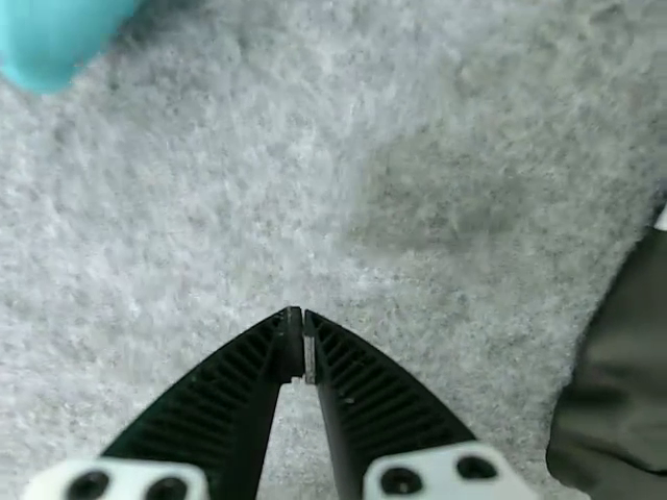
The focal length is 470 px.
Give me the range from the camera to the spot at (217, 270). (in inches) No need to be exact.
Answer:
Close to 6 inches.
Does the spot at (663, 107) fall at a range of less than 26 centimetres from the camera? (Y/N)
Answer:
Y.
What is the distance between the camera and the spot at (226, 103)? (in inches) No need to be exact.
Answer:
Somewhere near 5 inches.
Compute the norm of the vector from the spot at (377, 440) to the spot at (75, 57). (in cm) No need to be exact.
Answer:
About 9 centimetres, straight-line.
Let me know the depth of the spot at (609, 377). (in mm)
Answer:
Its depth is about 147 millimetres.
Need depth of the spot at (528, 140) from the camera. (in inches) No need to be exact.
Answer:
Looks like 5 inches.
